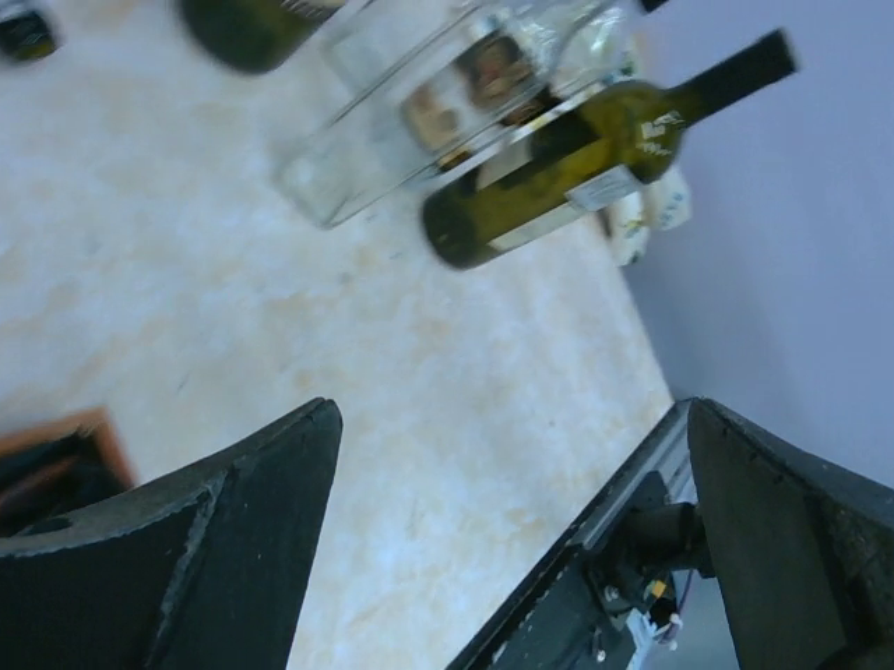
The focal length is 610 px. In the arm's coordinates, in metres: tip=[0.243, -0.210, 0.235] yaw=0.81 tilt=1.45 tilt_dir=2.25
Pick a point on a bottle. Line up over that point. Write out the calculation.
Bottle: at (602, 150)
Spot straight below the gripper: (153, 537)
Error right in the picture ≈ 0.156 m
Error up in the picture ≈ 0.258 m
Picture right, in the arm's axes = (cos(yaw), sin(yaw)) = (cos(0.81), sin(0.81)) = (0.689, 0.724)
Picture up, in the arm's axes = (-sin(yaw), cos(yaw)) = (-0.724, 0.689)
Move = error right × picture right + error up × picture up = 0.156 × (0.689, 0.724) + 0.258 × (-0.724, 0.689) = (-0.079, 0.291) m
Target = tip + move = (0.243, -0.210) + (-0.079, 0.291) = (0.164, 0.081) m
Length of the move = √((-0.079)² + 0.291²) = 0.302 m
Already lined up (within 0.02 m)? 0.302 ≥ 0.02, so no
